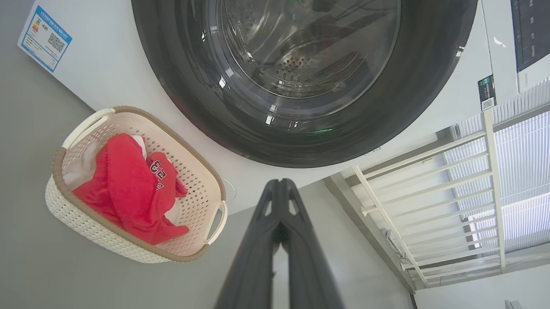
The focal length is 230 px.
Estimate the distance that separates point column 257, row 119 and the white railing at pixel column 492, row 172. I need it in centimetres. A rough figure will do.

208 cm

Estimate the camera's range to the white railing at pixel column 492, row 172. I need it in centimetres. A rough figure will do.

163 cm

Measure the straight-line distance from point column 480, row 307 to point column 358, row 108. I need it in centimetres. A rough figure will do.

336 cm

I need the actual distance from point column 50, row 227 to point column 223, row 204, not the on-screen one. I need it in centimetres. A rough figure will do.

31 cm

